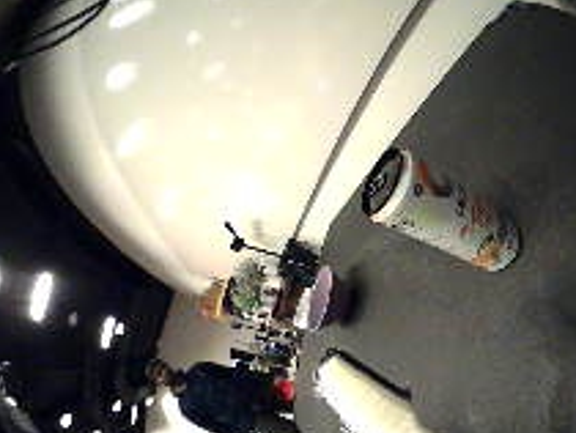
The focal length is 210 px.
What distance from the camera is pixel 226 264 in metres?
2.219

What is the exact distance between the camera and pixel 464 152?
0.808 ft

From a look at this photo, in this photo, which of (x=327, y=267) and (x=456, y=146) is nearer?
(x=456, y=146)

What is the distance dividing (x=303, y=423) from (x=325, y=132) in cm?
93.4

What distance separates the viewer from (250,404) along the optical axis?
1146 mm

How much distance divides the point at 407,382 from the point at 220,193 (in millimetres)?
1159

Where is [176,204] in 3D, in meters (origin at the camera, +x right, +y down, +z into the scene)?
(-0.789, -0.100, 1.445)

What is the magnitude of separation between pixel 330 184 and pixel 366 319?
60.1 centimetres

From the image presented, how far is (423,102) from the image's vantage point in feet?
1.466

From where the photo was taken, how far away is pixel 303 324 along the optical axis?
48.85 inches

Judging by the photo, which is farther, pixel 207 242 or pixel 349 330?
pixel 207 242

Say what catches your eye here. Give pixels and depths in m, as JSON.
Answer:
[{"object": "can", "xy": [440, 209], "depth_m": 0.116}, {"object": "small purple cup", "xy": [316, 300], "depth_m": 0.569}]

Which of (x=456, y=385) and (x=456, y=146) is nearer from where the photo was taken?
(x=456, y=385)

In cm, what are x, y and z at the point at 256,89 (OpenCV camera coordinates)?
(-11.6, -40.7, 63.1)

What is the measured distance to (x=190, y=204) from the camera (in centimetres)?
138.4

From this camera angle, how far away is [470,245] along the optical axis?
0.123 meters

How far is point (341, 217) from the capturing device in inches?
35.46

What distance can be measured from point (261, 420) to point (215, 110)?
1.759m
